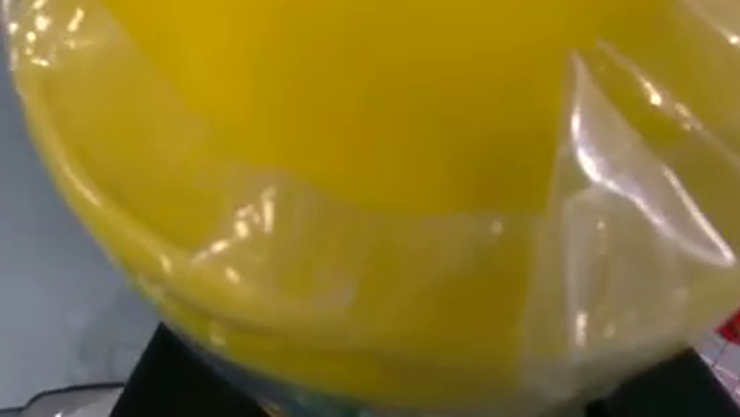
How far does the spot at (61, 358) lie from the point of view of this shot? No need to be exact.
1.2m.
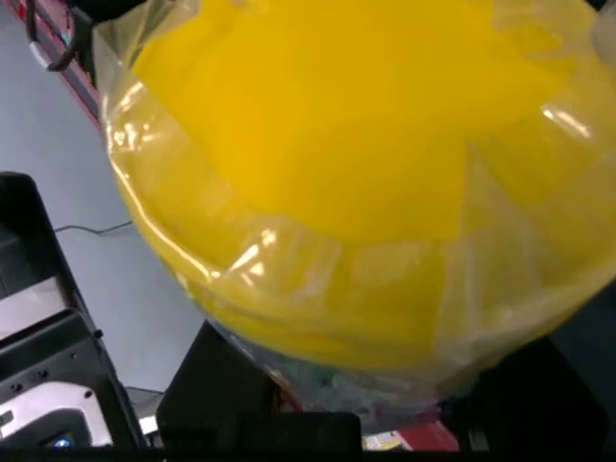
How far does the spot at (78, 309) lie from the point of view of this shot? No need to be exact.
0.5m.
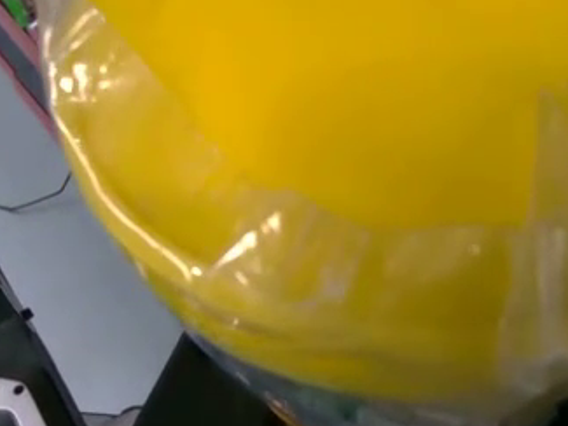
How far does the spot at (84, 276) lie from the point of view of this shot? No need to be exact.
1.4m.
